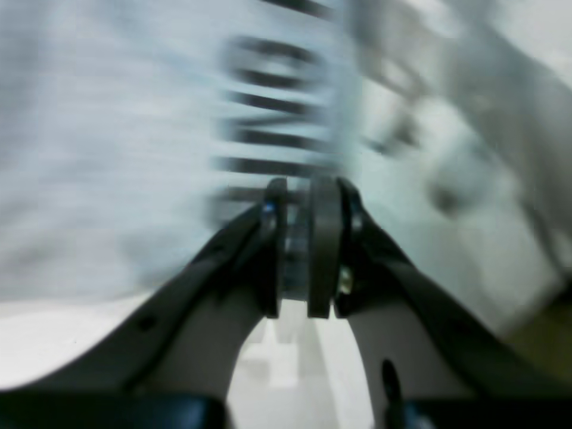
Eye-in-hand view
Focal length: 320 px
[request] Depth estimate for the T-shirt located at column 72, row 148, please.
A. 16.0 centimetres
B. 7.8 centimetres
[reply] A.
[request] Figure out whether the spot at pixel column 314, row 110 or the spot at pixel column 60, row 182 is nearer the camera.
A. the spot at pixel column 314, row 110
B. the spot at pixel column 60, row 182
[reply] B.
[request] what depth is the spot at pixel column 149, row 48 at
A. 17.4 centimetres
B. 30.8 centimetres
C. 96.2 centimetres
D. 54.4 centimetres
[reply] A.
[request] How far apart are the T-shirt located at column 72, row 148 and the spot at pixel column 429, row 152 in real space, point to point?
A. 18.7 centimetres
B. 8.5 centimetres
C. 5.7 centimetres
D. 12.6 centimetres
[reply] A.
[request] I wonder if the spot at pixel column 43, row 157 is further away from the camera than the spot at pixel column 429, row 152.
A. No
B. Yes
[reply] A.
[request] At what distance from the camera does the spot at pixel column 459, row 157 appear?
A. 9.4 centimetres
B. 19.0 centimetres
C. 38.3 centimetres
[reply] B.
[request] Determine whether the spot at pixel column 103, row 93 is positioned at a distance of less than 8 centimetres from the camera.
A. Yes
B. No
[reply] B.
